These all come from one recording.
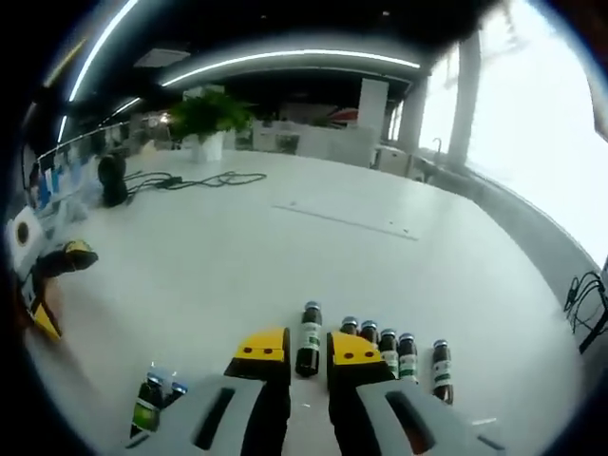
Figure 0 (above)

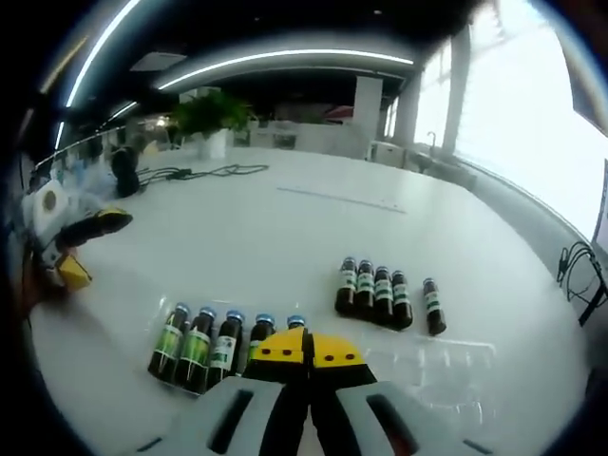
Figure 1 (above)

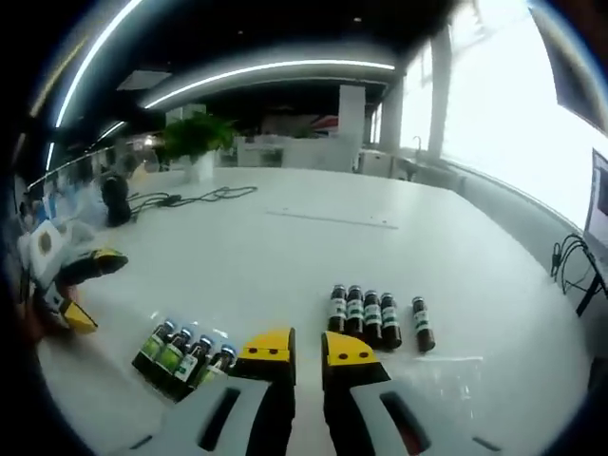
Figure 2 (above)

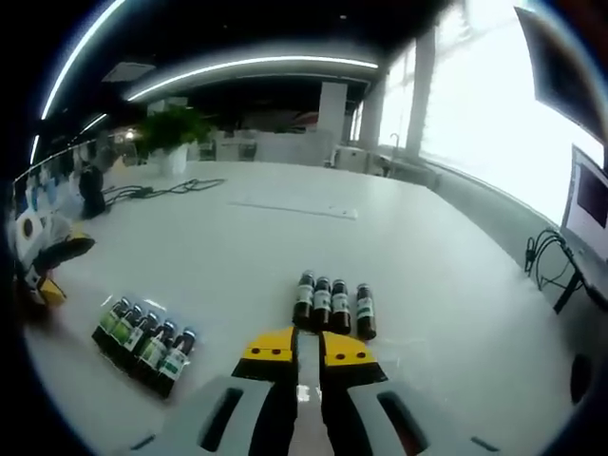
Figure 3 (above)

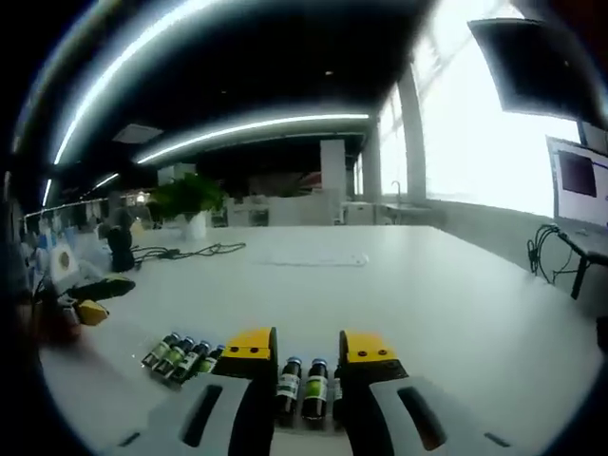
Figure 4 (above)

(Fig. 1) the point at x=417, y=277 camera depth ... 8.6 inches
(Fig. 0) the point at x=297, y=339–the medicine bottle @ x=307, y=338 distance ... 0.7 inches
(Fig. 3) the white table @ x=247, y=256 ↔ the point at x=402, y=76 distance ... 138.9 inches
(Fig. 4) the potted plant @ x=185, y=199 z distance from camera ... 29.8 inches
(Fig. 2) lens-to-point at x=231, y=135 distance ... 26.8 inches
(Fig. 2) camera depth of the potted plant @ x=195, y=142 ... 24.4 inches
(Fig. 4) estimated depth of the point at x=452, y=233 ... 53.1 inches
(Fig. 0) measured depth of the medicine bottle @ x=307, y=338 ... 5.7 inches
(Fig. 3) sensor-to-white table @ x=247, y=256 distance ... 10.6 inches
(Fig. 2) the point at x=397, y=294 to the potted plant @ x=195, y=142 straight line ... 31.8 inches
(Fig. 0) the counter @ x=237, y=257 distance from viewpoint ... 9.7 inches
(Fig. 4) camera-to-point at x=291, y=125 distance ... 163.0 inches
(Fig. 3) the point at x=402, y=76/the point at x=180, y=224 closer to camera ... the point at x=180, y=224
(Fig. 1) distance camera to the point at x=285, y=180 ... 20.2 inches
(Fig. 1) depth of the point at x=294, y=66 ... 138.0 inches
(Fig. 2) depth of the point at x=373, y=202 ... 21.9 inches
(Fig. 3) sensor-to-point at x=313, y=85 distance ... 146.5 inches
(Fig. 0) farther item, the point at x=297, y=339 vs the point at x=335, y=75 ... the point at x=335, y=75
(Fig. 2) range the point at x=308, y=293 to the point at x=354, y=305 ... 2.5 inches
